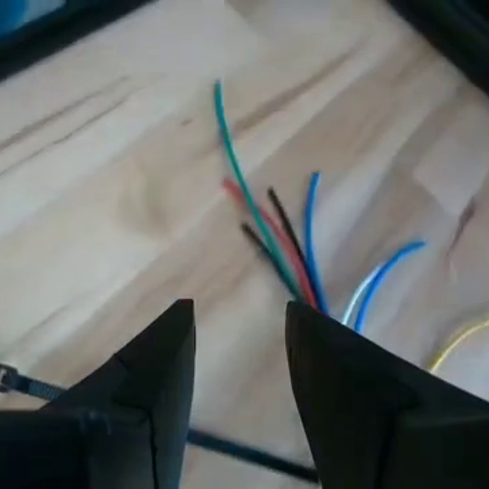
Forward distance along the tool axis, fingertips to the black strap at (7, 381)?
Around 2.2 cm forward.
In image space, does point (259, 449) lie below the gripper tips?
Yes.
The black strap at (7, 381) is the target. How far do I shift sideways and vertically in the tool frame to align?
You'd move 7.5 cm to the left and 3.7 cm down.
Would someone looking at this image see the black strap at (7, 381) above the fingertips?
No.
